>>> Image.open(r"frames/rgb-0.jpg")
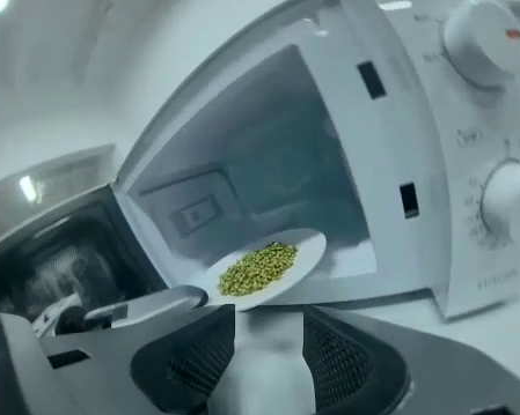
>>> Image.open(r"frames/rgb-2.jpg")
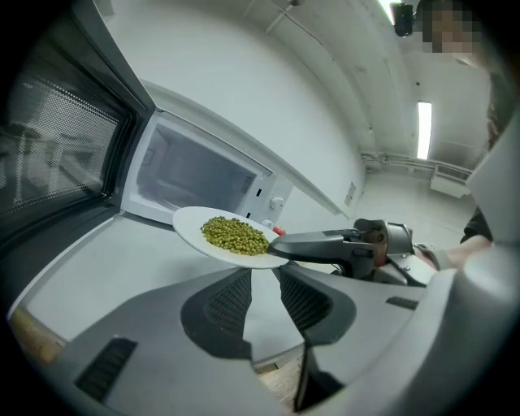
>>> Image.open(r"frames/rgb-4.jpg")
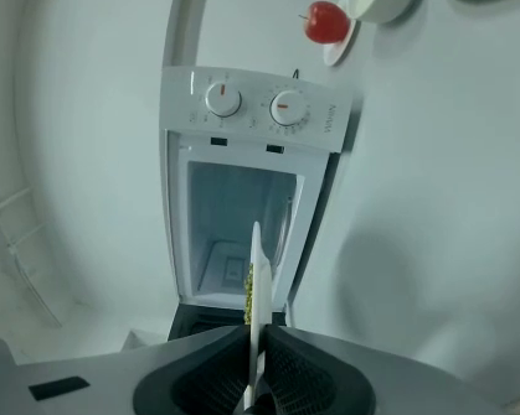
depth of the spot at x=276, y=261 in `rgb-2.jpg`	11.1 cm.
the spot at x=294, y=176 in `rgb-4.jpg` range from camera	36.5 cm.
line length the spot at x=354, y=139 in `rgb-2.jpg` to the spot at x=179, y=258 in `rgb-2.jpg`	345.3 cm.
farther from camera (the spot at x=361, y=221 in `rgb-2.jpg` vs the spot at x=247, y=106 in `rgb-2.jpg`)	The spot at x=247, y=106 in `rgb-2.jpg`.
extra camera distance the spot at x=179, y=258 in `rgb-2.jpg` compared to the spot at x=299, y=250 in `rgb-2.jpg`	9.2 cm.
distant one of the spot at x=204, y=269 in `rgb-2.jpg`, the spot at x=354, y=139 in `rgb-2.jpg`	The spot at x=354, y=139 in `rgb-2.jpg`.
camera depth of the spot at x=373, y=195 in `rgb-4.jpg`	18.6 cm.
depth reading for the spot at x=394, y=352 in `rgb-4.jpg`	10.8 cm.
